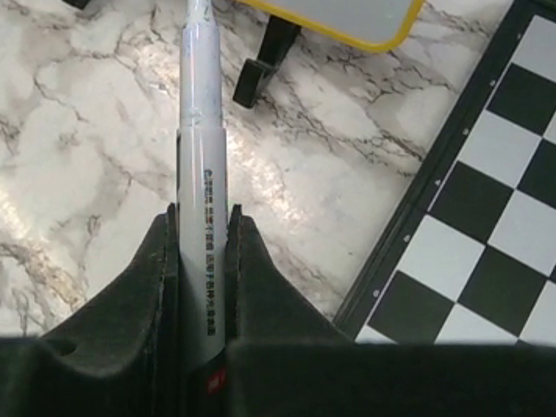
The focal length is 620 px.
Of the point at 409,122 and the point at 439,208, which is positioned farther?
the point at 409,122

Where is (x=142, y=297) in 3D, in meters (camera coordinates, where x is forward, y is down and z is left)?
(0.093, 0.013, 0.021)

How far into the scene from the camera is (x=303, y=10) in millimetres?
344

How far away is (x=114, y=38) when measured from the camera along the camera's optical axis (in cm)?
41.6

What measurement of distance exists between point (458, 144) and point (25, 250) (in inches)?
10.87

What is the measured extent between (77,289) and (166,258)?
29.3 centimetres

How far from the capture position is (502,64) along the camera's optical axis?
370 mm

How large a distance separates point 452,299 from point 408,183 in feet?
0.246

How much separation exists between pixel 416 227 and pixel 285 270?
3.19 inches

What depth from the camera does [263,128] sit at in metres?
0.394

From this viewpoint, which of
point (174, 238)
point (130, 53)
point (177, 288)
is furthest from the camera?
point (130, 53)

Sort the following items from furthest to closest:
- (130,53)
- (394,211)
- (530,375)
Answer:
(130,53) > (394,211) > (530,375)

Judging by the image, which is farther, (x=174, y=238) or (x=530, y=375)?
(x=174, y=238)

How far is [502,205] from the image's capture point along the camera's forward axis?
0.352 meters

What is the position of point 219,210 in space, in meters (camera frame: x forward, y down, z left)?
(0.116, 0.000, 0.011)

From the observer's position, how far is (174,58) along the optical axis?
40.9 centimetres

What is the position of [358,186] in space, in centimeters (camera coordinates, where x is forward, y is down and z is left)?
(38.2, -1.4, -4.9)

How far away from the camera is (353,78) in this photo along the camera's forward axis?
1.302 feet

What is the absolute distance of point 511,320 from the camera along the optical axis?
33.9cm

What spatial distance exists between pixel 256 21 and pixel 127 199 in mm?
149

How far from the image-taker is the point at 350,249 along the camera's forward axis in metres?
0.375

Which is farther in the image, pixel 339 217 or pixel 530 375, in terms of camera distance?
pixel 339 217
